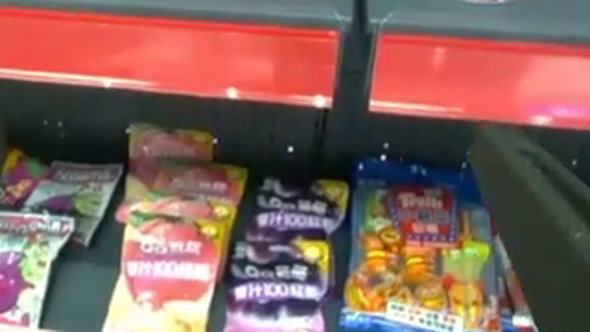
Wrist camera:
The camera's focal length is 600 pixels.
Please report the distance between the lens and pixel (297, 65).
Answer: Estimated at 31 centimetres.
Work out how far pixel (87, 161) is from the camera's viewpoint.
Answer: Pixel (87, 161) sits about 80 centimetres away.
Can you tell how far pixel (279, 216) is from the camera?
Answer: 70 centimetres from the camera.
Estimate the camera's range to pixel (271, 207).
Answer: I'd say 71 centimetres.
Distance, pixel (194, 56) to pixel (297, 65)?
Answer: I get 5 centimetres.
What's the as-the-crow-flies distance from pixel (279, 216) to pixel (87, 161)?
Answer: I'd say 29 centimetres.
